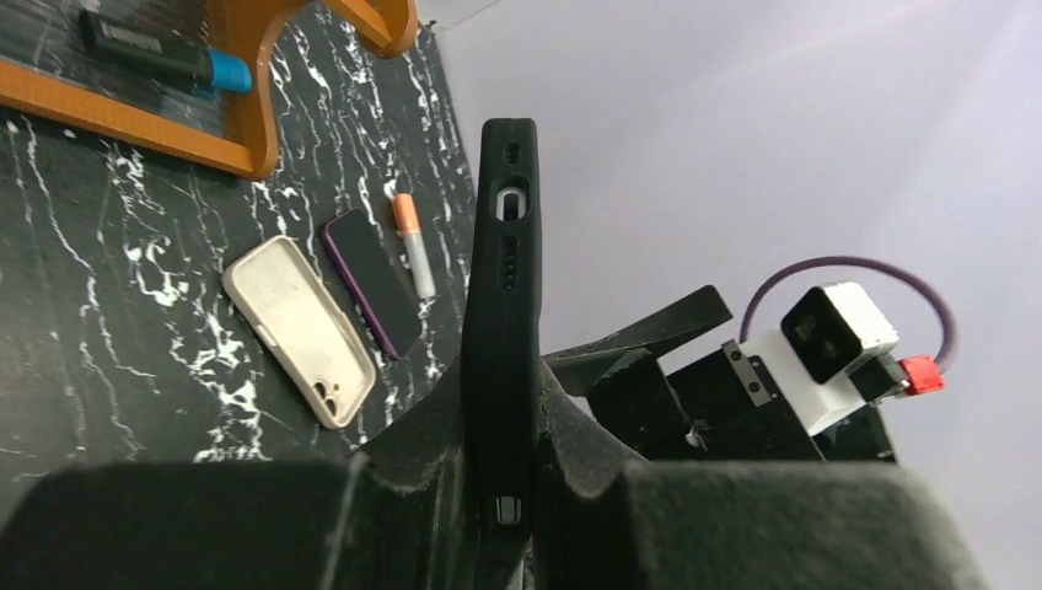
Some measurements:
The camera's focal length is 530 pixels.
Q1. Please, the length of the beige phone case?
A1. 155 mm

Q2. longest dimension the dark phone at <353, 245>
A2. 143 mm

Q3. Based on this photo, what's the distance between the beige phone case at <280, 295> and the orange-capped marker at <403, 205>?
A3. 212 mm

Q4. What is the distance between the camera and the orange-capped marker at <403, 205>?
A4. 584 mm

